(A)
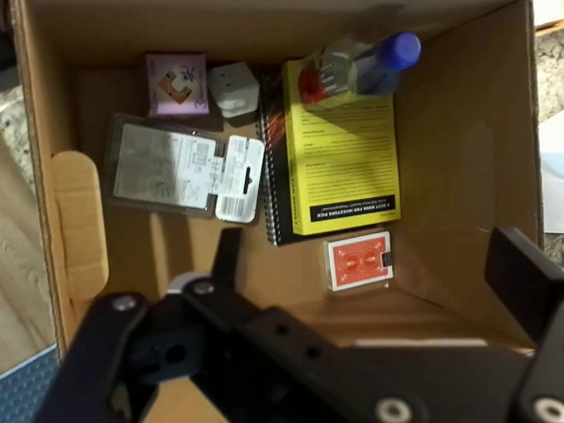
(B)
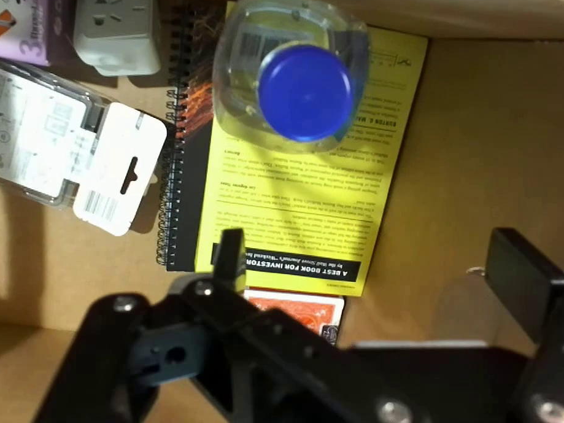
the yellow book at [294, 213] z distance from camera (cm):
35
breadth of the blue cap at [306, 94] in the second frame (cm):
3
